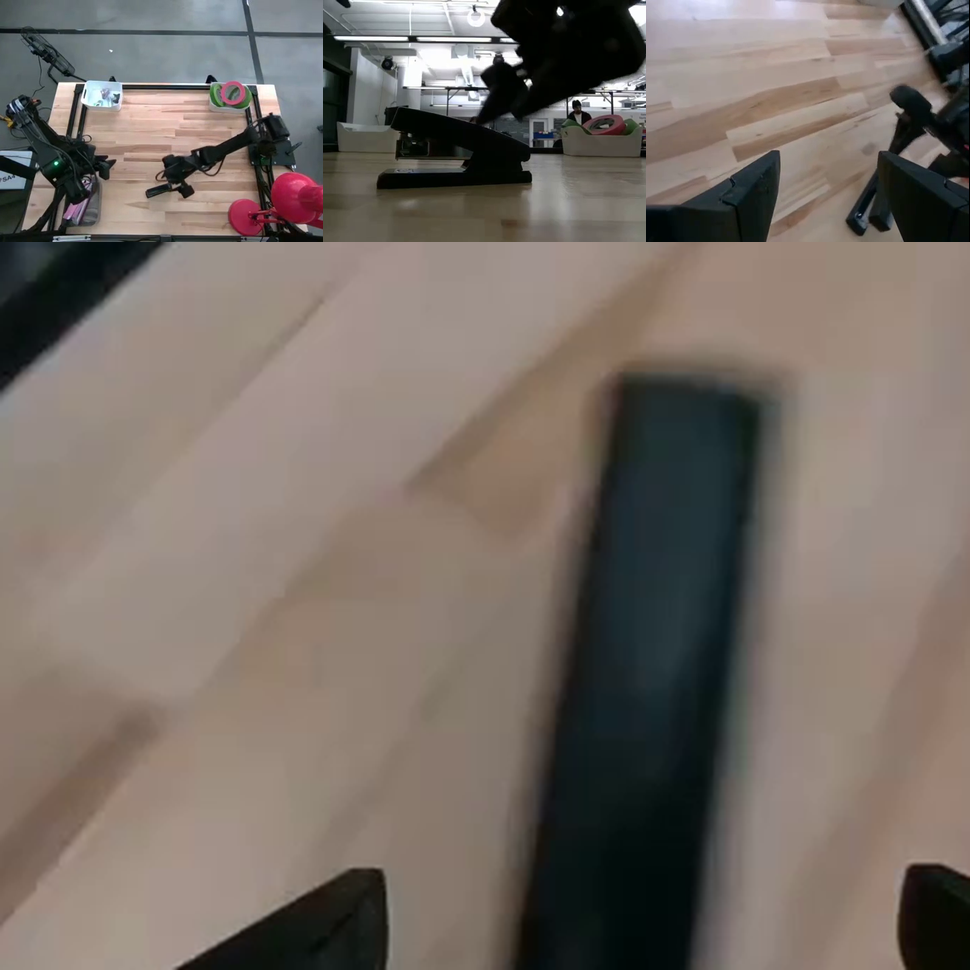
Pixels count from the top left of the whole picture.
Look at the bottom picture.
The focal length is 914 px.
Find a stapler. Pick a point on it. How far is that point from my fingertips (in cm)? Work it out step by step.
Where the fingertips would meet: pixel (659, 901), depth ≈ 10.9 cm
Stapler: pixel (638, 748), depth ≈ 13.5 cm
Forward = object depth - fingertip depth = 13.5 - 10.9 = 2.6 cm
Right of the fingertips ≈ -0.1 cm
Down from the fingertips ≈ -1.8 cm
Total distance = √(forward² + right² + down²) = √(2.6² + (-0.1)² + (-1.8)²) = 3.2 cm
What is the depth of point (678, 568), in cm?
14.3
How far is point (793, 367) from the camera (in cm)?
23.6
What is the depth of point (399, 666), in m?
0.20
